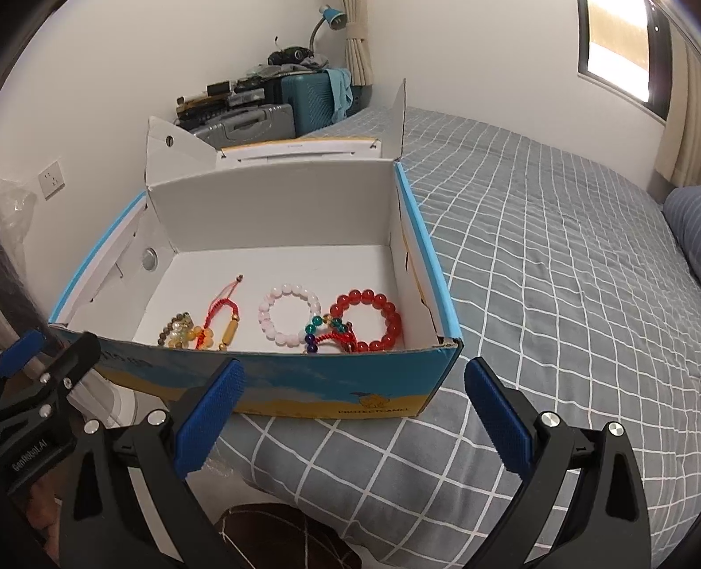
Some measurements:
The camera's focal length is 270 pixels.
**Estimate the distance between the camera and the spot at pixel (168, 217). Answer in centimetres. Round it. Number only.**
32

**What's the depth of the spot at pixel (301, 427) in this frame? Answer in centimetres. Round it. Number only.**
20

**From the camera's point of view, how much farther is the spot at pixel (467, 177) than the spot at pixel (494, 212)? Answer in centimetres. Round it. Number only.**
15

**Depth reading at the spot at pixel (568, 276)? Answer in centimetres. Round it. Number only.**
32

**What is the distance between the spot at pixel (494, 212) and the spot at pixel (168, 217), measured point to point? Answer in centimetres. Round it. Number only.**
55

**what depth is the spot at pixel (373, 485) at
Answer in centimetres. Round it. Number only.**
16

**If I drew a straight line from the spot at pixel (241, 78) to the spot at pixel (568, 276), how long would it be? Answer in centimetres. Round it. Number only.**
122

